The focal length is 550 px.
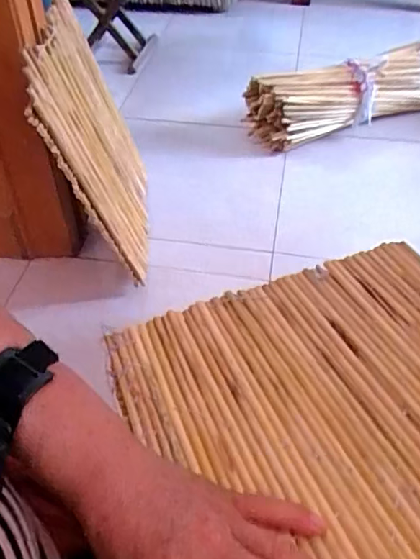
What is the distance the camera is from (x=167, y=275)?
1.150 meters

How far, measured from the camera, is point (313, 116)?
52.07 inches

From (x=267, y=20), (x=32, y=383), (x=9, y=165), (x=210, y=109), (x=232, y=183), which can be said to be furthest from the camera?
(x=210, y=109)

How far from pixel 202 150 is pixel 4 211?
567mm

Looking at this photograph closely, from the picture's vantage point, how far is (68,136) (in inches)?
34.38

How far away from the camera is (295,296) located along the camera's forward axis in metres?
0.509

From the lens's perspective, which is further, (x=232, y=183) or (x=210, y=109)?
(x=210, y=109)

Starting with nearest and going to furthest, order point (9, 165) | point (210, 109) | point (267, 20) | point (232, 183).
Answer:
1. point (9, 165)
2. point (232, 183)
3. point (267, 20)
4. point (210, 109)

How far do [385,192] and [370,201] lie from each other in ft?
0.141

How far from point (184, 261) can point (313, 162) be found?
439mm

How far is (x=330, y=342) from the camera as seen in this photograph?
46.2 cm

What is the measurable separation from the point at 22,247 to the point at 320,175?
0.728 meters

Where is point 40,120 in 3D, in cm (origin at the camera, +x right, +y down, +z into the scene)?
(-24.6, -23.1, 79.0)

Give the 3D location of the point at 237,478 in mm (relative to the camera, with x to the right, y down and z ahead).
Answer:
(19, 137, 385)

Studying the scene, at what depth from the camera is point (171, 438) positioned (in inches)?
16.39

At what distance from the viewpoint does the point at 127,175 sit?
111.9 cm

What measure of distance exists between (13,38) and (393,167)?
0.955 metres

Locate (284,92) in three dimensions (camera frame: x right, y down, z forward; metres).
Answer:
(0.177, -0.447, 1.294)

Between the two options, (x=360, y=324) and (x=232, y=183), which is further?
(x=232, y=183)

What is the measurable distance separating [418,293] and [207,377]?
21.0cm

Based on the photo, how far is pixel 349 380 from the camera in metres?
0.435

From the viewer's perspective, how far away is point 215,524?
1.059 ft
